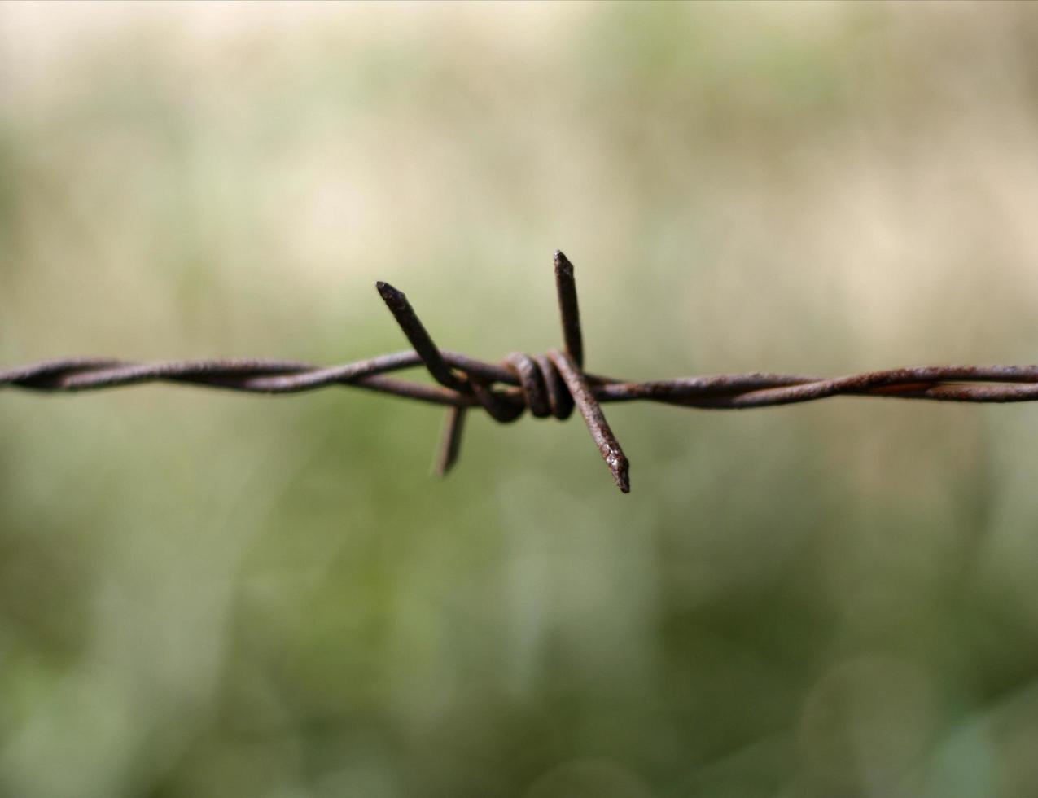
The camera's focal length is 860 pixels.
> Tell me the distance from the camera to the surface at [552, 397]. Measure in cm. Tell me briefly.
About 10.1 centimetres.
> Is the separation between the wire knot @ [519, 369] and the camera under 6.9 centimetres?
no
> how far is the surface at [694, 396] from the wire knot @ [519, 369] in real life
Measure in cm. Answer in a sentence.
My estimate is 2.1 centimetres.
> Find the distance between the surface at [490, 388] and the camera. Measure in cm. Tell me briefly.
10.7 centimetres from the camera.
